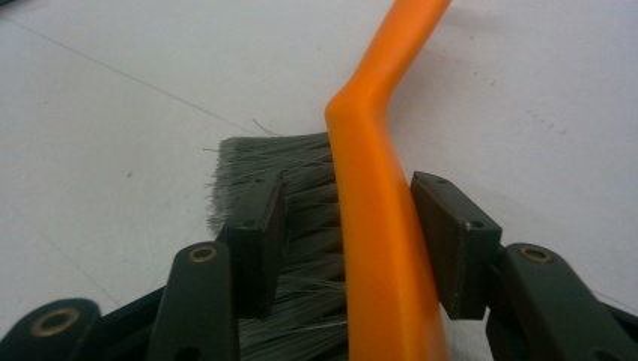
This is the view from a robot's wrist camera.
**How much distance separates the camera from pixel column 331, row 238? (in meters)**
0.106 m

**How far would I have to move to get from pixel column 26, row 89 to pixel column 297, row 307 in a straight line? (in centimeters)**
23.4 cm

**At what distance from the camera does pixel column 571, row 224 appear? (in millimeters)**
115 mm

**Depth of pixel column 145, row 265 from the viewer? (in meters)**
0.138 m

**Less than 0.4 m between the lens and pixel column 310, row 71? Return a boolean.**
True

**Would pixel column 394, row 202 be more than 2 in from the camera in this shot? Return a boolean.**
True

